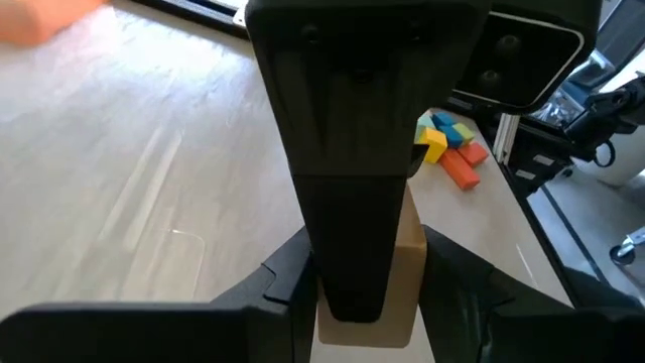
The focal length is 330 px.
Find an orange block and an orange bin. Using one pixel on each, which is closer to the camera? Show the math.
Orange block: at (454, 162), depth ≈ 43.1 cm
Orange bin: at (32, 18), depth ≈ 30.6 cm
Depths: 30.6 < 43.1
Closer: orange bin
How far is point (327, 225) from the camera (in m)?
0.074
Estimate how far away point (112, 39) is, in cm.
37.2
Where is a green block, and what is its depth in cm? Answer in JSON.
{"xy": [460, 127], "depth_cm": 47.7}
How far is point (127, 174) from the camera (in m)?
0.263
